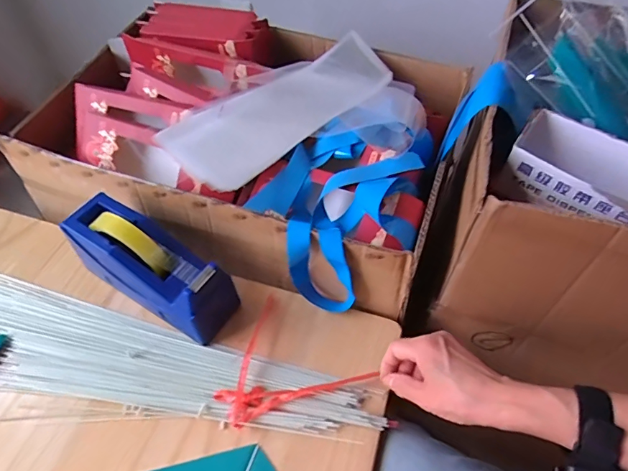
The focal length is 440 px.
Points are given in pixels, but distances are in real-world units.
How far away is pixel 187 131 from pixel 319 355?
31.7cm

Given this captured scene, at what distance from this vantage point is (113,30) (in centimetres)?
136.5

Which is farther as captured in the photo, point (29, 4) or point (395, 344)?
point (29, 4)

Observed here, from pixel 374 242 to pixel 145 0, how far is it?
116.7cm

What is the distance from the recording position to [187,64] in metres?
0.69

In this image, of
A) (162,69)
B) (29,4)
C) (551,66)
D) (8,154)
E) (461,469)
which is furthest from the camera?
(29,4)

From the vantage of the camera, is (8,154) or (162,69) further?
(162,69)

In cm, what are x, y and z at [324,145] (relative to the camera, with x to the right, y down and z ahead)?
(1.3, -11.6, 56.3)

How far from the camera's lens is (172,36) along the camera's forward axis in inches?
28.41

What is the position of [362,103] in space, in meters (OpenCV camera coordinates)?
(0.069, -0.187, 0.619)

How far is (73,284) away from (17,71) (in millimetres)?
1267

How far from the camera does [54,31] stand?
138.1 cm

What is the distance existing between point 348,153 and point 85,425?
431mm

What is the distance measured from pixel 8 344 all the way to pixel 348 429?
0.40 metres

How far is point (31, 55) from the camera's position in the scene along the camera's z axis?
143.3 cm

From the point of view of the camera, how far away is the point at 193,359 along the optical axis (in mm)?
491

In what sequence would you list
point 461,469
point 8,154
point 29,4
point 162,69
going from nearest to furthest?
point 461,469
point 8,154
point 162,69
point 29,4

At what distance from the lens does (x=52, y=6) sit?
51.98 inches

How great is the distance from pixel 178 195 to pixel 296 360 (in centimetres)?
24.1

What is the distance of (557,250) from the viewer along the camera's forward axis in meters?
0.39

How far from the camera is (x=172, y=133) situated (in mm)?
542

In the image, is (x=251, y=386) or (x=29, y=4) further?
(x=29, y=4)

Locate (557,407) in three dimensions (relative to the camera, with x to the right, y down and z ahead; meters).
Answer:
(0.184, 0.130, 0.331)
